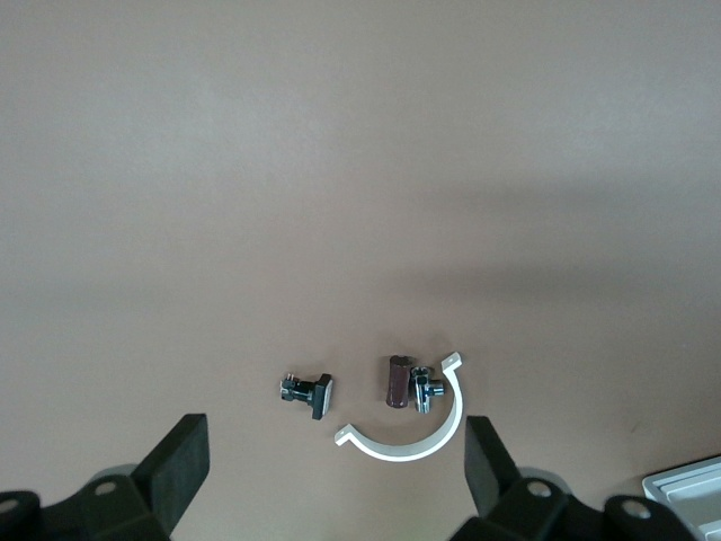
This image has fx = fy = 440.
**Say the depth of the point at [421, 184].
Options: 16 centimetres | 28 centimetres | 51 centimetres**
51 centimetres

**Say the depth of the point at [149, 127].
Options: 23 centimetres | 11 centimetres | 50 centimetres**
50 centimetres

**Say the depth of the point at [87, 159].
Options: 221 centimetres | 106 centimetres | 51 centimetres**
51 centimetres

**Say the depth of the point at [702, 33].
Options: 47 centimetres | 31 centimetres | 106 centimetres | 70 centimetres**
47 centimetres

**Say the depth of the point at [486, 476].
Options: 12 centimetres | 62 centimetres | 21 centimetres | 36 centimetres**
12 centimetres

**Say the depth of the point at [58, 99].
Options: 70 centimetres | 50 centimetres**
50 centimetres

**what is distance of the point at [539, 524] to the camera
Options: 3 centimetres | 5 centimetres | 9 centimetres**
9 centimetres

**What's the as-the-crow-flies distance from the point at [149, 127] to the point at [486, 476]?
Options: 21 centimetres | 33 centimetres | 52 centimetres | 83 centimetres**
52 centimetres

